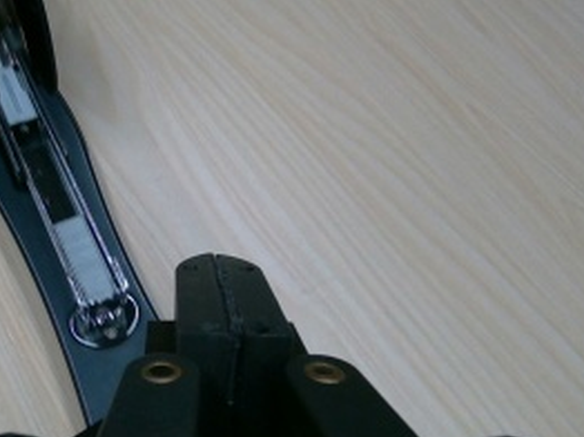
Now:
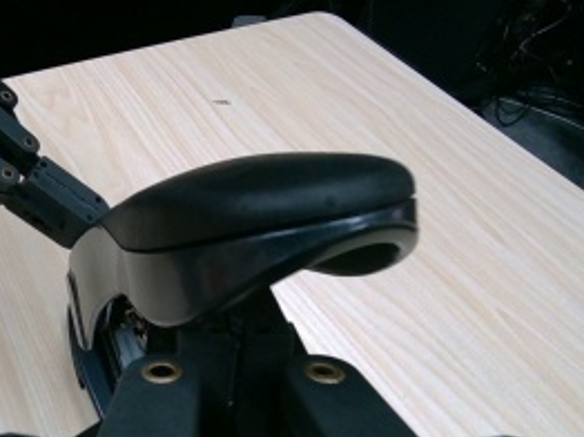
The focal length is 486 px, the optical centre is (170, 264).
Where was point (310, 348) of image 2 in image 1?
[254, 145]
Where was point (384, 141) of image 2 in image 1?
out of view
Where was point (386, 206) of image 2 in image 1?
moved
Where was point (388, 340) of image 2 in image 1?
[343, 135]
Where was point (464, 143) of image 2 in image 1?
out of view
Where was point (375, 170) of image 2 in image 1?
moved
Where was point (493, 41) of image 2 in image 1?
out of view
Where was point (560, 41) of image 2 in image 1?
out of view
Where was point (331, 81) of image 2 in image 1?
out of view
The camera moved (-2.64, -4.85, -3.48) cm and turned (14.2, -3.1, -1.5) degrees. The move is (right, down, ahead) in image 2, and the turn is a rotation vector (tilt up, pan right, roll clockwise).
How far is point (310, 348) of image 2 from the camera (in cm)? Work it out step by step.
In image 1: (254, 145)
Lens distortion: small
With the camera's turn undone = (254, 145) rotated by (-14.2, 3.1, 1.5) degrees = (280, 270)
Disparity in y = 270 − 348 = -78 px
Pixels from centre = 270 − 264 = 6 px
Depth = (focal length × move down − pixels from centre × move ahead) ÷ disparity = (486 × (-4.85) − 6 × (-3.48)) ÷ (-78) = (-2357.1 − (-20.88)) ÷ (-78) = -2336.22 ÷ (-78) = 30.0 cm
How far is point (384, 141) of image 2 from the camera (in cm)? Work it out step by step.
In image 1: out of view, so can't triangulate
Estimated depth ≈ 42.0 cm
